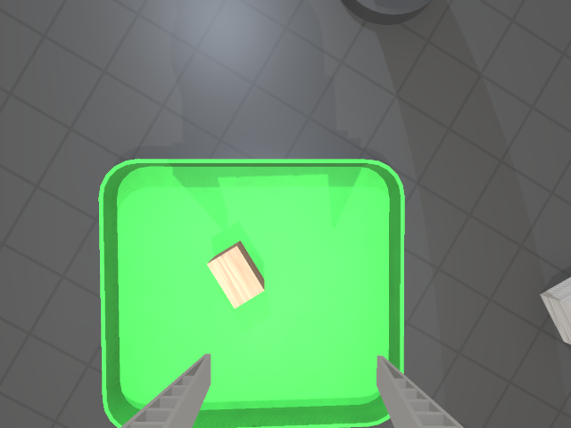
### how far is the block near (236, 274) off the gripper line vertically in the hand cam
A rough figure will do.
Up: 2 cm.

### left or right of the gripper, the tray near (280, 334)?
Left.

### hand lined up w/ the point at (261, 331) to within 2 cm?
Nope.

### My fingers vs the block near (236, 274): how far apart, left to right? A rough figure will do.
Left: 4 cm.

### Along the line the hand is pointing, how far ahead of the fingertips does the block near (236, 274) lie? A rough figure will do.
Around 10 cm.

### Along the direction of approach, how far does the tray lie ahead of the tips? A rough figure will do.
Around 14 cm.

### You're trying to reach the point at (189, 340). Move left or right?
Left.

